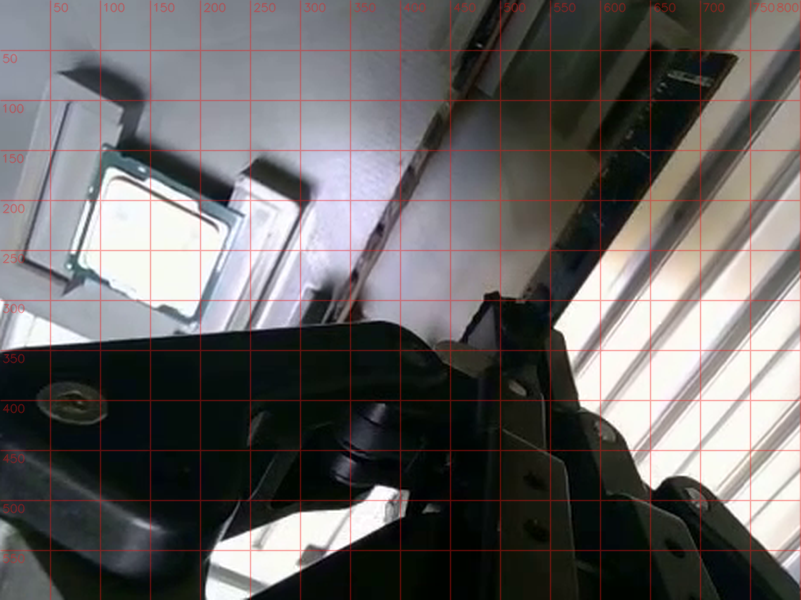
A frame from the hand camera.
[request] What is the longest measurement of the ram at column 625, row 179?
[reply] approximately 0.058 m
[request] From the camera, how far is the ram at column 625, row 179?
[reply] approximately 0.143 m
